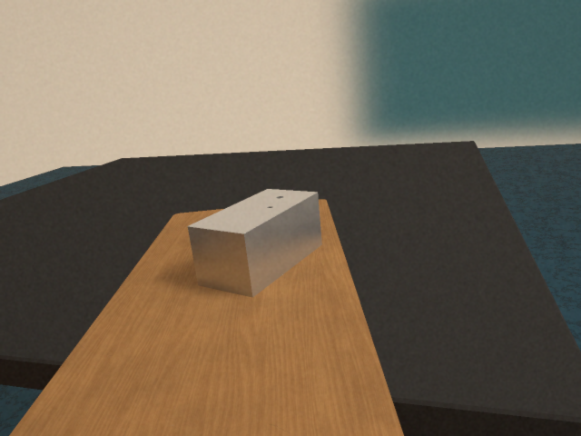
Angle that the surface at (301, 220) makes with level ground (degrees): 90
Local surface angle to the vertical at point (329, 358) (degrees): 90
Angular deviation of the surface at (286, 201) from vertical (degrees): 89
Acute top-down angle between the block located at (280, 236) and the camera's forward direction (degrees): 34
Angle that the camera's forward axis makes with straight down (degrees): 72
